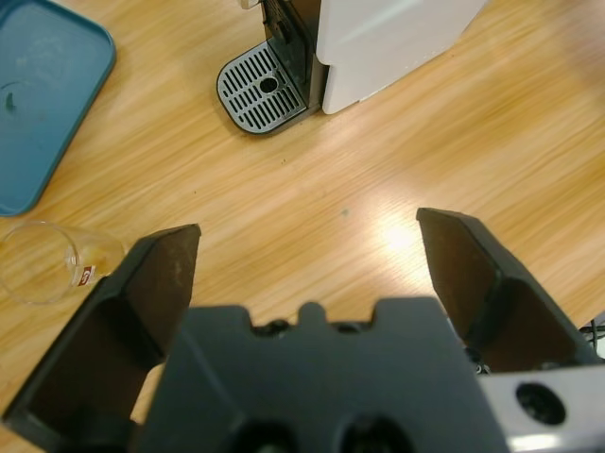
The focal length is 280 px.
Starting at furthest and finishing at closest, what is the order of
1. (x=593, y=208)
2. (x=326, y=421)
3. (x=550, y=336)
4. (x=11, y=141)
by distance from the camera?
(x=593, y=208)
(x=11, y=141)
(x=550, y=336)
(x=326, y=421)

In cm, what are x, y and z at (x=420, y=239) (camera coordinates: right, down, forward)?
(13.2, -0.7, 33.3)

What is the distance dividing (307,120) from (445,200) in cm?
18.8

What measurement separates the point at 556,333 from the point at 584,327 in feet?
1.376

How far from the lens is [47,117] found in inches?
12.07

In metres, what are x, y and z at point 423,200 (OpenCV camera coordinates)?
(0.135, -0.053, 0.332)

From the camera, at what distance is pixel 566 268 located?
341 millimetres

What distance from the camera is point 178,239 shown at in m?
0.102

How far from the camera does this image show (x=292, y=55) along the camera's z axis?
253 millimetres

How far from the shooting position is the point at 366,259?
1.081 feet

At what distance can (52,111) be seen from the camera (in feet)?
1.006

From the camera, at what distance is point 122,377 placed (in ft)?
0.246

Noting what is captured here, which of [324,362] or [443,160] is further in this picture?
[443,160]

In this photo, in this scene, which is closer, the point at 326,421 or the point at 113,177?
the point at 326,421

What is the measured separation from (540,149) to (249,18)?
380 millimetres

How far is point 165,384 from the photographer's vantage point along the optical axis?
46mm

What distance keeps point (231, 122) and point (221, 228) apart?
122mm

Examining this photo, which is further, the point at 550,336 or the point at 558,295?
the point at 558,295

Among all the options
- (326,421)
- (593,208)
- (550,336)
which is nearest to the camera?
(326,421)

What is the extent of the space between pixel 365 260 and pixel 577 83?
353mm

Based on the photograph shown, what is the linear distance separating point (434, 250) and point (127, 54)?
1.289 feet

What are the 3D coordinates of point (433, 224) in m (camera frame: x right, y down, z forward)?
(0.048, -0.008, 0.107)

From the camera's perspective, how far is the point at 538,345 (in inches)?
2.57
